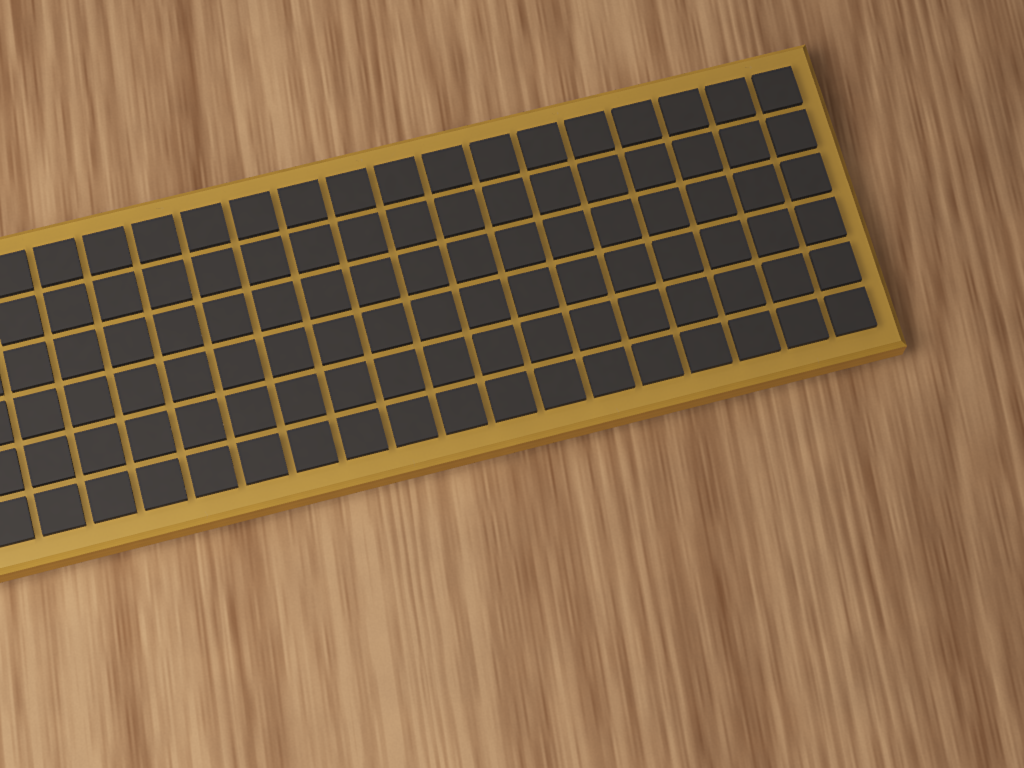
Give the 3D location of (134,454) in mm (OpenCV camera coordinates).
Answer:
(-139, 26, 886)

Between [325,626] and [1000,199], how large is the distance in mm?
311

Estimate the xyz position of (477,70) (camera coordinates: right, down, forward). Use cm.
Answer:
(-1.4, -12.5, 95.6)

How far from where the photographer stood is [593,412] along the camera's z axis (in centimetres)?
89.8

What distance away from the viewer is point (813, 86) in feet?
3.086

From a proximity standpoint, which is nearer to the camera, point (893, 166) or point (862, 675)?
point (862, 675)

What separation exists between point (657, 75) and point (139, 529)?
0.273m

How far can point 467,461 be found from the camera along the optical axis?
0.899 meters

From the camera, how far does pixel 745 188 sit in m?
0.924

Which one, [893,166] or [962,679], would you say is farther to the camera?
[893,166]

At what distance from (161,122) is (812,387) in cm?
27.5

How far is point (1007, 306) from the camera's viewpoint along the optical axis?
0.929 metres

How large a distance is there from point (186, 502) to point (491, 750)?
14.4cm

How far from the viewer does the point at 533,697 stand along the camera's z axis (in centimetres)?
87.8

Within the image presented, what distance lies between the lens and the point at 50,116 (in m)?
0.946

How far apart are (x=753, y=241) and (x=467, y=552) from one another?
162mm

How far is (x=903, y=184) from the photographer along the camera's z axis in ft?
3.096

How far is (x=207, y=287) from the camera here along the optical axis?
90.7 centimetres

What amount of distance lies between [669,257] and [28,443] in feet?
0.820

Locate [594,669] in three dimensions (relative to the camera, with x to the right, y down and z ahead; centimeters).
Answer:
(3.0, 10.5, 88.2)
